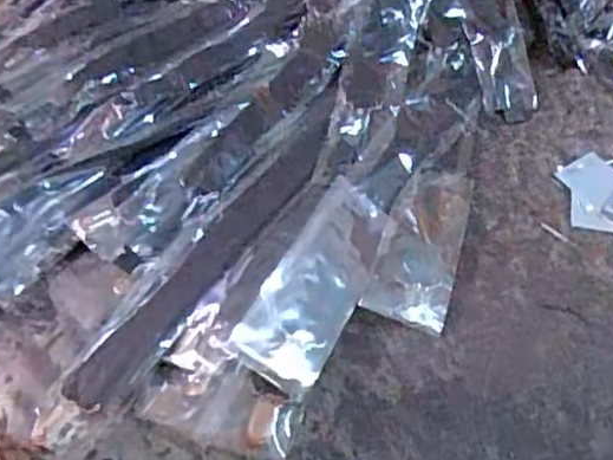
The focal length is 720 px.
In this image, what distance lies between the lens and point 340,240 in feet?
1.458

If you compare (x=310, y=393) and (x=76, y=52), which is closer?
(x=310, y=393)

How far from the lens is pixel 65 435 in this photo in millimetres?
398

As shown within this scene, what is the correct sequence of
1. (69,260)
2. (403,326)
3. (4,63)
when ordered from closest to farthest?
1. (403,326)
2. (69,260)
3. (4,63)

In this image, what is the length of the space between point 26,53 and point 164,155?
0.168 m

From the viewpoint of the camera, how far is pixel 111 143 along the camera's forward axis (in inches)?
20.86

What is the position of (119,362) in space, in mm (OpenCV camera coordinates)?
(-102, 72, 414)

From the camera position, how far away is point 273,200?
0.476m

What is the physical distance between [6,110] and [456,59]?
0.342 m

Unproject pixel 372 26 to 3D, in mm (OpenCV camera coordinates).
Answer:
(51, -159, 554)

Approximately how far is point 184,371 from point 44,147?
221 millimetres

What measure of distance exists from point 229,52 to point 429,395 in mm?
319

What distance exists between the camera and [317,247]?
438 millimetres

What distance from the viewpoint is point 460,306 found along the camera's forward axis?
0.431 meters

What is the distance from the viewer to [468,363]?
41.0 cm

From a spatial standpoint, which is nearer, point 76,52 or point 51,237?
point 51,237

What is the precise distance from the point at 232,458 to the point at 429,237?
17.8 centimetres

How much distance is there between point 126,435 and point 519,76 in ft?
1.264

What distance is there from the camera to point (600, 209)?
0.471 metres

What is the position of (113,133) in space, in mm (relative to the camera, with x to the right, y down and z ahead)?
(-139, -71, 536)

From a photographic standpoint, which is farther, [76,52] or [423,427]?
[76,52]

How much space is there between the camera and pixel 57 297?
0.461 metres

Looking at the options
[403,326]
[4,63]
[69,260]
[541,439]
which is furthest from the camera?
[4,63]
